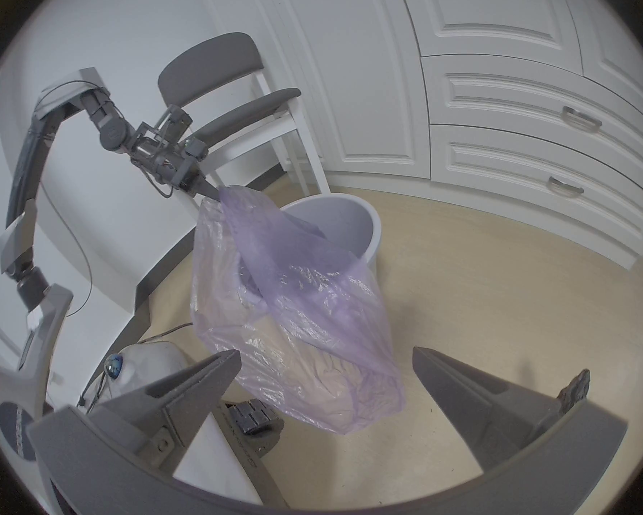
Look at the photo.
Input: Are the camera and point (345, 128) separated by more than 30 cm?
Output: Yes
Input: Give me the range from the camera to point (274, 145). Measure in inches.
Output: The depth is 36 in.
